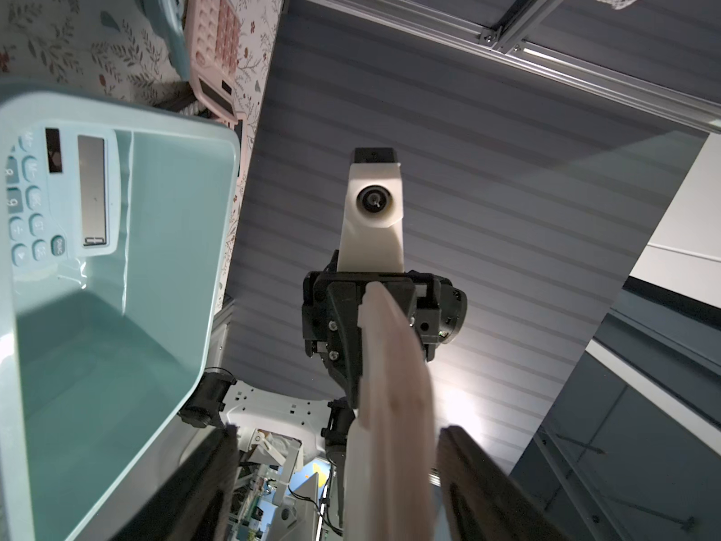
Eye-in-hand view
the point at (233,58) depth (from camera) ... 435 millimetres
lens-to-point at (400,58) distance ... 674 millimetres
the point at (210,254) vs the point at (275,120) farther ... The point at (275,120)
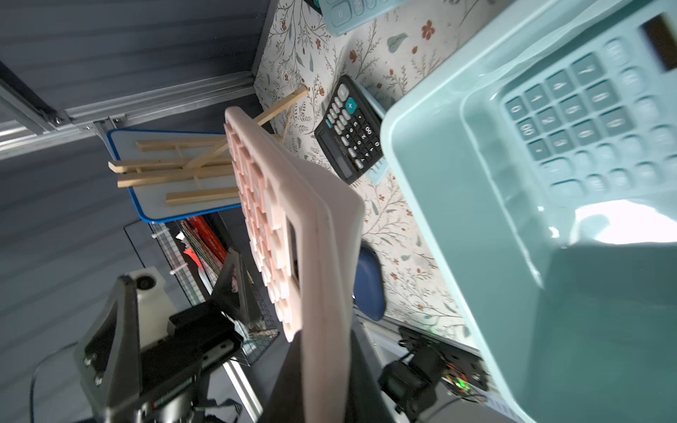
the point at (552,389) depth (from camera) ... 220 millimetres
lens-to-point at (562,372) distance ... 229 millimetres
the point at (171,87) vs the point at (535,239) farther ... The point at (171,87)
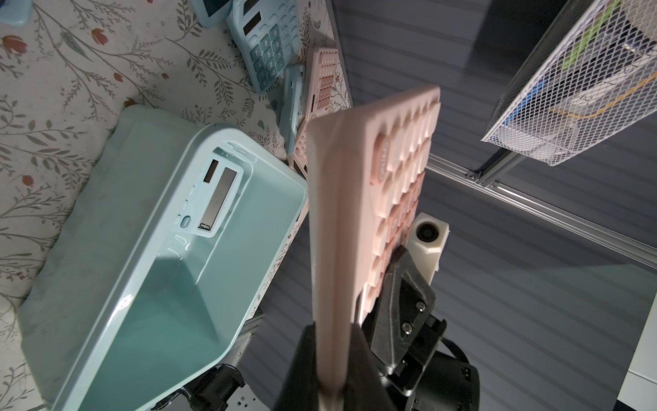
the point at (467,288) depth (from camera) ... 689 millimetres
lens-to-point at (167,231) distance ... 175 millimetres
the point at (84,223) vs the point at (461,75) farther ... The point at (461,75)
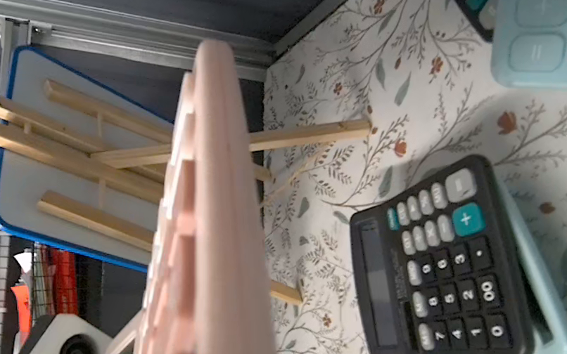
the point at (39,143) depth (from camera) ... 392 millimetres
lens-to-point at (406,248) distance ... 386 millimetres
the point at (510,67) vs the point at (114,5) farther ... The point at (114,5)
